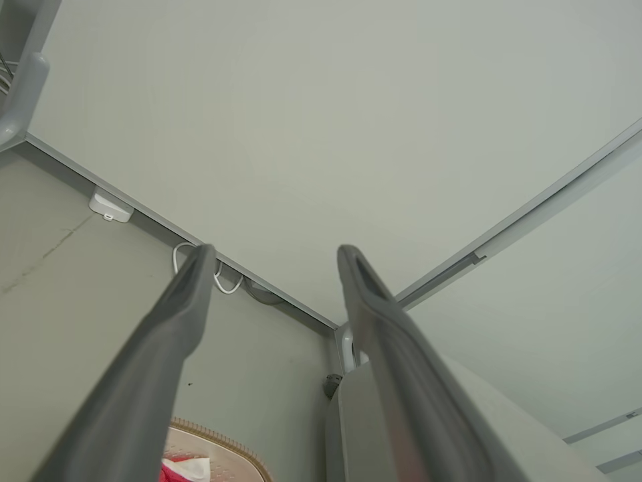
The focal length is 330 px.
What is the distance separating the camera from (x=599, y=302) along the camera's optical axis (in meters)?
0.963

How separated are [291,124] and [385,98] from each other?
0.607ft

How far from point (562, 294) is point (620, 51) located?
0.604 meters

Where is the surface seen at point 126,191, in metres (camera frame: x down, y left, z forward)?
(-0.111, 0.438, 0.695)

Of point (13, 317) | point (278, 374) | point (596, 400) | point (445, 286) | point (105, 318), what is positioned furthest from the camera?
point (596, 400)

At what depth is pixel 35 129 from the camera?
60.2cm

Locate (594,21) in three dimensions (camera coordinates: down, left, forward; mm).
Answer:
(-378, -473, 570)

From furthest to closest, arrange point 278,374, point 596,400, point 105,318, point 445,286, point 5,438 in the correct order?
point 596,400, point 445,286, point 278,374, point 105,318, point 5,438

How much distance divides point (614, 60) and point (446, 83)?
306mm

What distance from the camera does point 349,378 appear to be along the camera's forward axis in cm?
74.1

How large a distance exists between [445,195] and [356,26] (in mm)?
397

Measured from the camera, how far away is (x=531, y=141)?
27.21 inches

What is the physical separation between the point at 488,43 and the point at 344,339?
0.761 meters

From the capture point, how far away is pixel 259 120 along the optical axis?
0.629m

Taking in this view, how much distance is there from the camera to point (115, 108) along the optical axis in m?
0.593

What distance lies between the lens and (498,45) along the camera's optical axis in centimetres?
58.5

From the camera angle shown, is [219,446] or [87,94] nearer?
[219,446]

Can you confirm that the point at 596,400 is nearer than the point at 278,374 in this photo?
No

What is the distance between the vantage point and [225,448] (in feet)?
1.445

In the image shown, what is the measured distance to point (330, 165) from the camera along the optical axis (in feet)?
2.272

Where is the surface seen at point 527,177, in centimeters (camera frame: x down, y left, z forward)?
(-13.9, -44.5, 73.7)

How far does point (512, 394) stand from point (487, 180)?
2.899 feet
